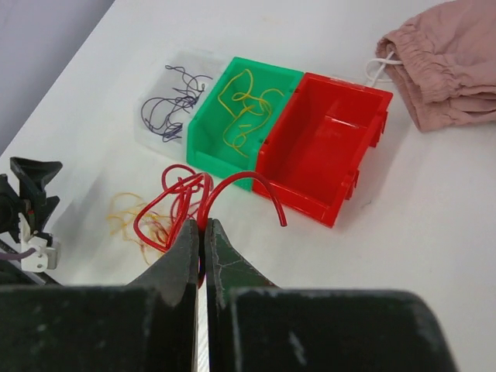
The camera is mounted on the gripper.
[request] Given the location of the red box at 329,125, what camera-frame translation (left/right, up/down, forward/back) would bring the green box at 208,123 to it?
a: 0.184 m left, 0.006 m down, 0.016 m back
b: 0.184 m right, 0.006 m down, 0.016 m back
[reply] b
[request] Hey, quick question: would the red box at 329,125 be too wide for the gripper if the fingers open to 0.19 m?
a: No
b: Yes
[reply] a
